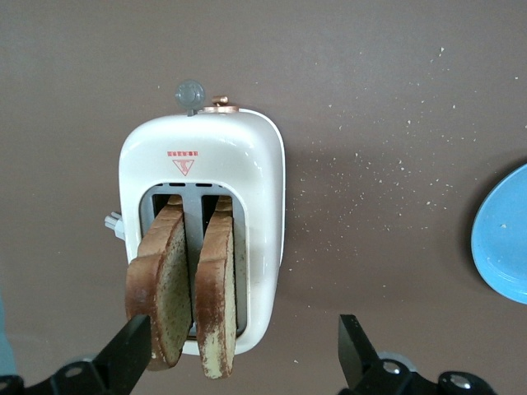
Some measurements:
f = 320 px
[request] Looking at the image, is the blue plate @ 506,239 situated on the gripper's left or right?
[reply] Right.
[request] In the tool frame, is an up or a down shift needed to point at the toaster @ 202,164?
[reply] Move the gripper up.
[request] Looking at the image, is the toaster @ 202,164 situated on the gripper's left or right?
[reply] Left.
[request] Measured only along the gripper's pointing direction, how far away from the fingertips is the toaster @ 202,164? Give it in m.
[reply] That'd be 0.085 meters.
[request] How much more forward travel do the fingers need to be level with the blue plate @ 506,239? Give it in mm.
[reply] Close to 232 millimeters.
